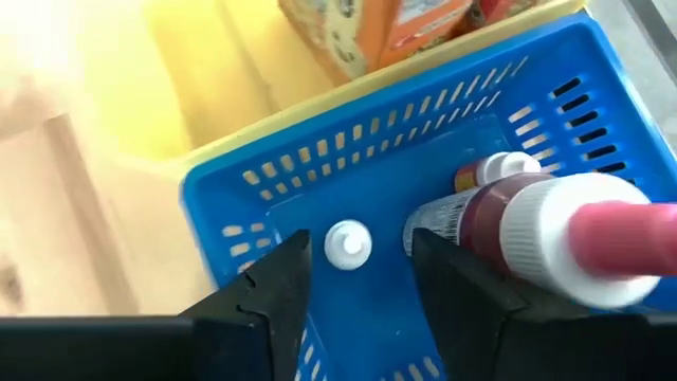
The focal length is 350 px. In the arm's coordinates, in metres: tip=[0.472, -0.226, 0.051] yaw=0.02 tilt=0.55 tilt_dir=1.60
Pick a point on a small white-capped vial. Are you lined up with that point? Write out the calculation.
Small white-capped vial: pixel (348, 243)
Spot straight below the gripper: (367, 248)
Offset right in the picture ≈ -0.006 m
Offset up in the picture ≈ 0.002 m
Picture right, in the arm's axes = (cos(yaw), sin(yaw)) = (cos(0.02), sin(0.02)) = (1.000, 0.020)
Picture up, in the arm's axes = (-sin(yaw), cos(yaw)) = (-0.020, 1.000)
Move = offset right * picture right + offset up * picture up = -0.006 * (1.000, 0.020) + 0.002 * (-0.020, 1.000) = (-0.006, 0.002) m
New position = tip + move = (0.472, -0.226) + (-0.006, 0.002) = (0.466, -0.224) m
Length of the move = sqrt((-0.006)^2 + 0.002^2) = 0.006 m
Lined up (within 0.02 m)? 0.006 < 0.02, so yes
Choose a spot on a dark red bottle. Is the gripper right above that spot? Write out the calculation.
Dark red bottle: pixel (550, 238)
Spot straight below the gripper: (367, 248)
Offset right in the picture ≈ 0.032 m
Offset up in the picture ≈ 0.001 m
Picture right, in the arm's axes = (cos(yaw), sin(yaw)) = (cos(0.02), sin(0.02)) = (1.000, 0.020)
Picture up, in the arm's axes = (-sin(yaw), cos(yaw)) = (-0.020, 1.000)
Move = offset right * picture right + offset up * picture up = 0.032 * (1.000, 0.020) + 0.001 * (-0.020, 1.000) = (0.032, 0.002) m
New position = tip + move = (0.472, -0.226) + (0.032, 0.002) = (0.504, -0.224) m
Length of the move = sqrt(0.032^2 + 0.002^2) = 0.032 m
Lined up (within 0.02 m)? 0.032 >= 0.02, so no
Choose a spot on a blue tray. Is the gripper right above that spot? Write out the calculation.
Blue tray: pixel (244, 180)
Spot straight below the gripper: (367, 248)
Offset right in the picture ≈ -0.042 m
Offset up in the picture ≈ 0.024 m
Picture right, in the arm's axes = (cos(yaw), sin(yaw)) = (cos(0.02), sin(0.02)) = (1.000, 0.020)
Picture up, in the arm's axes = (-sin(yaw), cos(yaw)) = (-0.020, 1.000)
Move = offset right * picture right + offset up * picture up = -0.042 * (1.000, 0.020) + 0.024 * (-0.020, 1.000) = (-0.042, 0.023) m
New position = tip + move = (0.472, -0.226) + (-0.042, 0.023) = (0.430, -0.203) m
Length of the move = sqrt((-0.042)^2 + 0.023^2) = 0.048 m
Lined up (within 0.02 m)? 0.048 >= 0.02, so no
